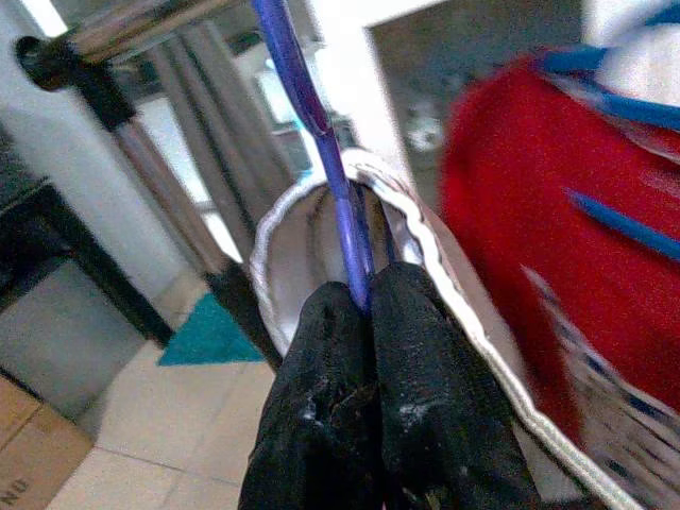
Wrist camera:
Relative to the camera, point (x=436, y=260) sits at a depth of 4 inches.
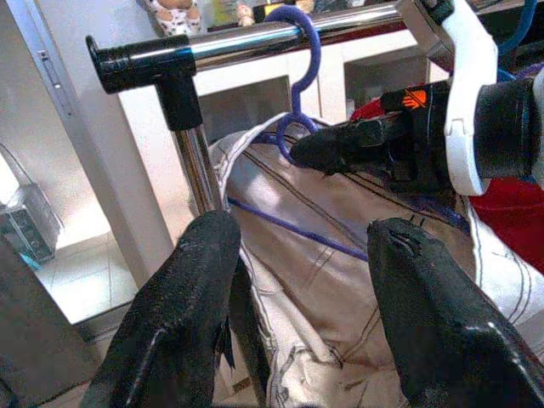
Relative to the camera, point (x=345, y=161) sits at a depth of 8 inches.
